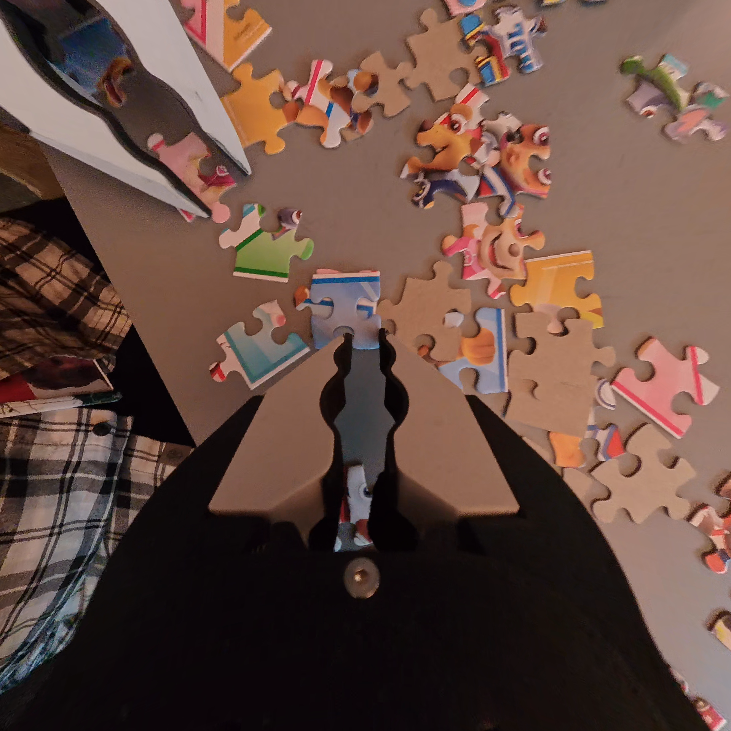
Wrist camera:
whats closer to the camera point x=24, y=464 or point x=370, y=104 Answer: Point x=370, y=104.
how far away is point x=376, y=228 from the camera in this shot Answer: 16.4 centimetres.
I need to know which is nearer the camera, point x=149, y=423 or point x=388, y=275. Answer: Point x=388, y=275.
